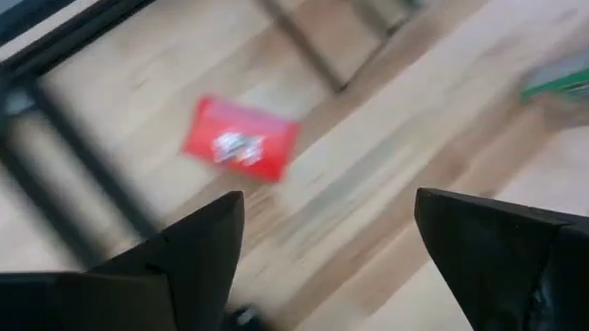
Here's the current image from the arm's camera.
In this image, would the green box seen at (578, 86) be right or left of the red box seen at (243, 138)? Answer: right
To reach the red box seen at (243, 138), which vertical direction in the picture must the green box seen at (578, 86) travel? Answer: down
